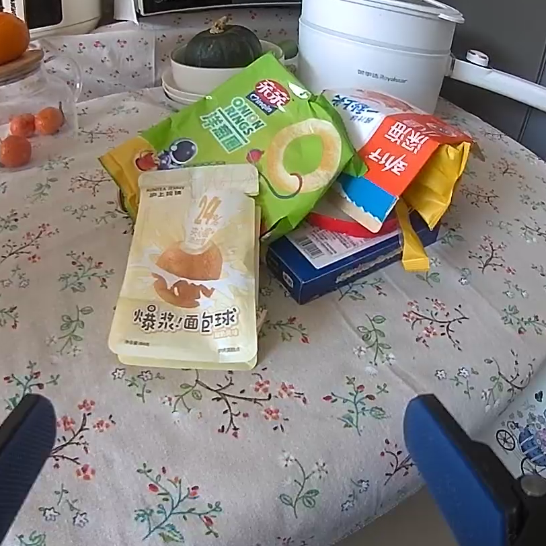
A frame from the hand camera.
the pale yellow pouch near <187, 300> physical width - 9.2 centimetres
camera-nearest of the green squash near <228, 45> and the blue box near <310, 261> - the blue box
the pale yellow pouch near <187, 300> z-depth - 27.1 centimetres
